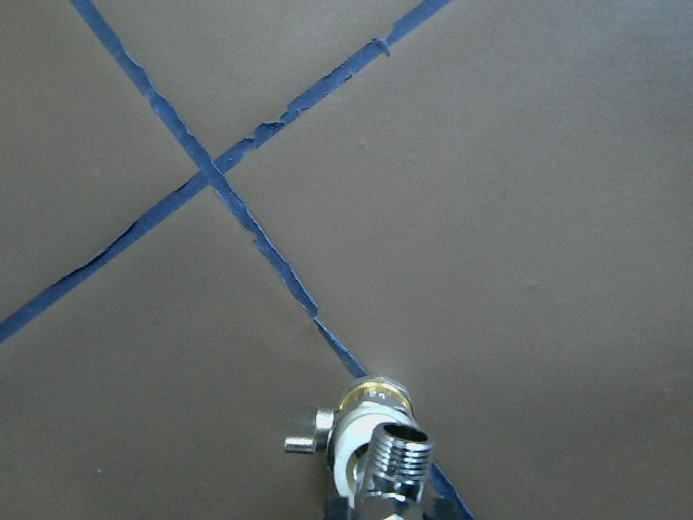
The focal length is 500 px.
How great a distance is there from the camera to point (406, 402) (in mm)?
276

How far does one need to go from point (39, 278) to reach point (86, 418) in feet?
0.29

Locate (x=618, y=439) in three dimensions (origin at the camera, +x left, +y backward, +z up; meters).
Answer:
(-0.152, -0.279, -0.101)

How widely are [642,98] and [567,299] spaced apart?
0.12 metres

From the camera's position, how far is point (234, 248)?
0.969 ft

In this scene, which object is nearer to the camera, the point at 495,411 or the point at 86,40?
the point at 495,411

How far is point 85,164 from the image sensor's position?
302mm

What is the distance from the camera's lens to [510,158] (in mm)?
291

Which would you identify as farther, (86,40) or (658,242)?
(86,40)

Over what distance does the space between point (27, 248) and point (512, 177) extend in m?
0.29

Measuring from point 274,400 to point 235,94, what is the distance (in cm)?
18.2

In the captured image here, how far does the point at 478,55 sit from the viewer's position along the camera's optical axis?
0.968ft

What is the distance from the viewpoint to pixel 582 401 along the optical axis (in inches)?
11.09

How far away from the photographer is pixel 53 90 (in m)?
0.31

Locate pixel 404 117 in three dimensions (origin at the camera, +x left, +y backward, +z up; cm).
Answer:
(-3.3, -29.5, 8.3)

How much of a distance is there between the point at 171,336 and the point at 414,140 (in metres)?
0.18

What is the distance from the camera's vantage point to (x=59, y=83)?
0.31 m

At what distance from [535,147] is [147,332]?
25.1 centimetres

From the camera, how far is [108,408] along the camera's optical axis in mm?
293

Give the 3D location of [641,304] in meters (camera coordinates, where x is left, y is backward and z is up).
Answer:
(-0.166, -0.283, -0.026)
